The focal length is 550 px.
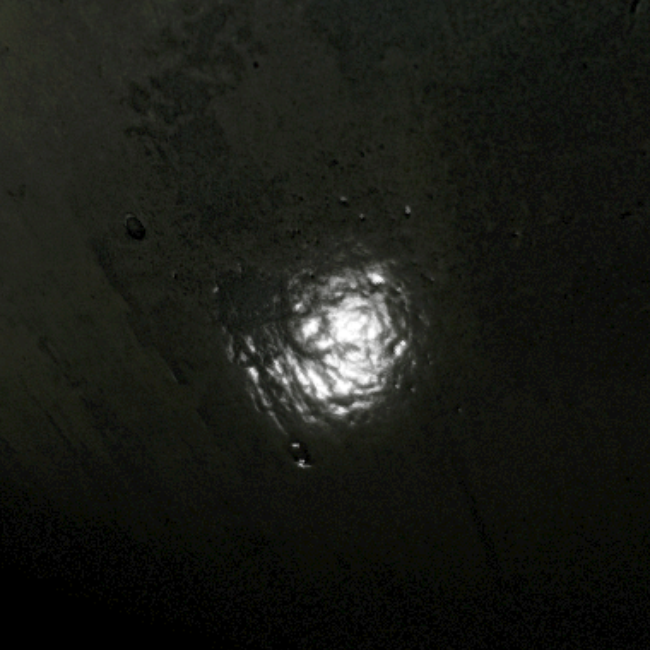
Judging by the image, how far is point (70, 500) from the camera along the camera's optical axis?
4.98 feet

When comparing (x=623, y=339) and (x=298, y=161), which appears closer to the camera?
(x=623, y=339)

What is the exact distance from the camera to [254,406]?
3.43 ft

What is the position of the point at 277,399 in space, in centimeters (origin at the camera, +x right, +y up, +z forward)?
(-9, -14, 101)

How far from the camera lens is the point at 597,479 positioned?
80 centimetres

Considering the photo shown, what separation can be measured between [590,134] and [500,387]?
0.35 metres

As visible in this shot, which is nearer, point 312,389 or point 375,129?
point 375,129

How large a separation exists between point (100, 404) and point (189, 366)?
0.32 meters

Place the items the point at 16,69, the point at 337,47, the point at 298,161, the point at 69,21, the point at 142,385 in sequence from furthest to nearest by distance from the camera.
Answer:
the point at 142,385 → the point at 16,69 → the point at 69,21 → the point at 298,161 → the point at 337,47

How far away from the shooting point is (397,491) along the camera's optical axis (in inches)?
38.7

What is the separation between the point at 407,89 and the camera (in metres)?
0.70

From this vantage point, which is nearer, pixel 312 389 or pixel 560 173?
pixel 560 173

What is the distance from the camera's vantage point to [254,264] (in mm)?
904

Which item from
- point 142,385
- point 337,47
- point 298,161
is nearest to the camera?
point 337,47

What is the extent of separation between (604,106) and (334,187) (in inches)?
13.3

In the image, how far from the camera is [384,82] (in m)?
0.71

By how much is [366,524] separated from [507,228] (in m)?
0.64

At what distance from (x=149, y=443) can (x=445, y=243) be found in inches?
32.9

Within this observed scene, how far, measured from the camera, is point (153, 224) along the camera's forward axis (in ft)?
3.14

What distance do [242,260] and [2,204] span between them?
51cm

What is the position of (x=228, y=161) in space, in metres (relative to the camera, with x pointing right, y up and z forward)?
(-0.14, 0.23, 0.85)

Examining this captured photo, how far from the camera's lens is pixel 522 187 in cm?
68

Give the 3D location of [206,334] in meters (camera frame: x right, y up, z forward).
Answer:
(-0.21, -0.02, 1.02)
